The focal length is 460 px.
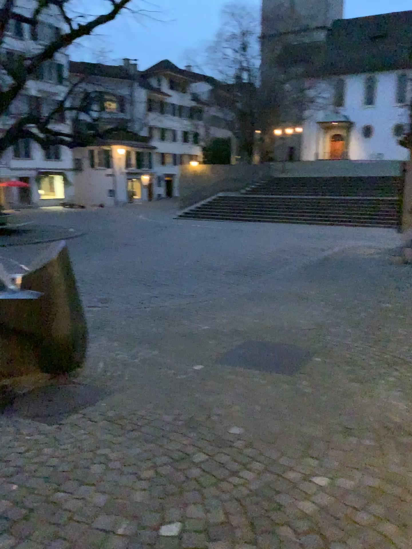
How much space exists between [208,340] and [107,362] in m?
1.12

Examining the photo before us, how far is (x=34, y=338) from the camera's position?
3945mm

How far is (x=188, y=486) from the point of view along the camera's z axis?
2285 mm

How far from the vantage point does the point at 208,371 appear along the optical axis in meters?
4.08

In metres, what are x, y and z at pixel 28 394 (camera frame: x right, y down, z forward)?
(-1.42, 1.01, 3.66)

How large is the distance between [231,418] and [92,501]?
1.19 m

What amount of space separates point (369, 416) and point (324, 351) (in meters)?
1.38

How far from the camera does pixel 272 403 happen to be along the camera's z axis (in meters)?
3.35

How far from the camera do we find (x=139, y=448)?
2.68 m

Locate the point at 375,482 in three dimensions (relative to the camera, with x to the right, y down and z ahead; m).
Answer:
(0.86, 1.09, 2.31)

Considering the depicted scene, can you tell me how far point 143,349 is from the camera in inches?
187

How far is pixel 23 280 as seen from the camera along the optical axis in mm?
4008

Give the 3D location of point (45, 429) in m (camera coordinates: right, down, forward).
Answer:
(-1.05, 1.06, 2.99)

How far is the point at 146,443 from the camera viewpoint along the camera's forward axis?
2.73 meters

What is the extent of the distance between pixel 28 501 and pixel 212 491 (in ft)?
2.91

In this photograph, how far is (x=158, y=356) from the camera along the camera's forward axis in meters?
4.54

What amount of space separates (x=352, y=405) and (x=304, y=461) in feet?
2.88

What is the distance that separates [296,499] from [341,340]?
8.98 feet
